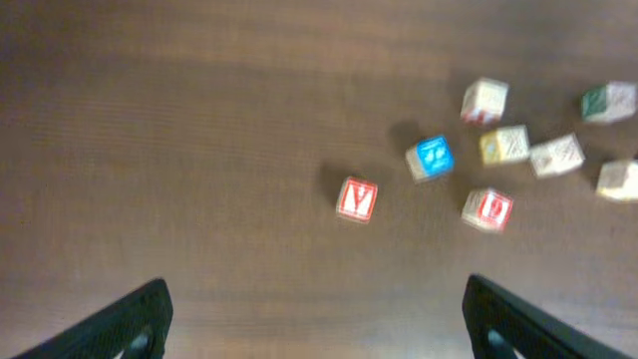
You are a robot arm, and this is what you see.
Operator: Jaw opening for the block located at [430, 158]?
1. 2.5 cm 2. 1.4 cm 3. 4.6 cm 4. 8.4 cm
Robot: 3. 4.6 cm
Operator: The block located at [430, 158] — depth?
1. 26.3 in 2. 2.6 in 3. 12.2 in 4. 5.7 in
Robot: 3. 12.2 in
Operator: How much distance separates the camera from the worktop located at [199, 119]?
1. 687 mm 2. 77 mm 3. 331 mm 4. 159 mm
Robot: 3. 331 mm
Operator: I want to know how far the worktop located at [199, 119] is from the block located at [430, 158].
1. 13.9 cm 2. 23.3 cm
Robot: 2. 23.3 cm
